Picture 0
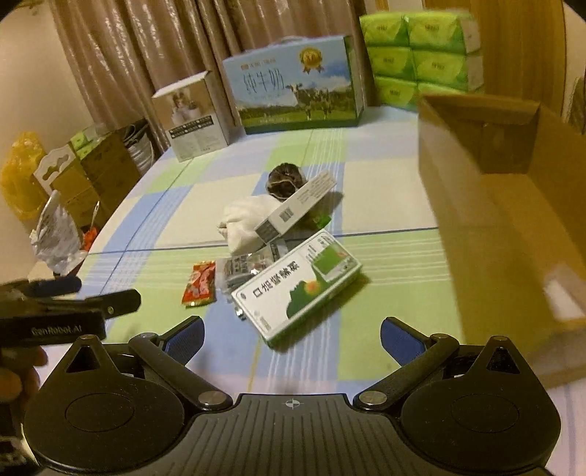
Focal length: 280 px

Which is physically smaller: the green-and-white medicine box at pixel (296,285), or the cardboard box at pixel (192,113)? The green-and-white medicine box.
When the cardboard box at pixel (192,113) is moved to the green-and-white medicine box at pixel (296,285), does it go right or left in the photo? Right.
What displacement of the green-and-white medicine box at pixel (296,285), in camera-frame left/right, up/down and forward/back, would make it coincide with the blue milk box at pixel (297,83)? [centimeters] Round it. 1 centimeter to the right, then 37 centimeters up, then 24 centimeters forward.
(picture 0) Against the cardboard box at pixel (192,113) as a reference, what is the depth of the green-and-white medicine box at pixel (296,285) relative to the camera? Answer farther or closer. Closer.
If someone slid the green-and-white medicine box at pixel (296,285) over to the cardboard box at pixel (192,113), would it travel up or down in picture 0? Up.
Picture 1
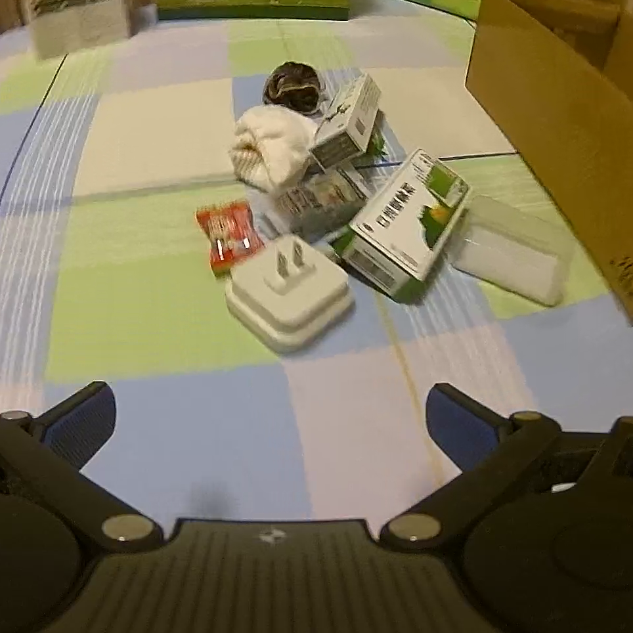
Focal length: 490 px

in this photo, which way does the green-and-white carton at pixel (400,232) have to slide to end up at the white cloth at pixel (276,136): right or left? Left.
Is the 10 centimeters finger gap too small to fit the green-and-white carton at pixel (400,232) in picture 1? No.
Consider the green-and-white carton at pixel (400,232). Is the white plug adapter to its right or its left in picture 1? Left.
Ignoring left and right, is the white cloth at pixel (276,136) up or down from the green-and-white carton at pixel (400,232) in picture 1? Up.
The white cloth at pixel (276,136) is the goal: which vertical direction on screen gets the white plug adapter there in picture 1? Up.
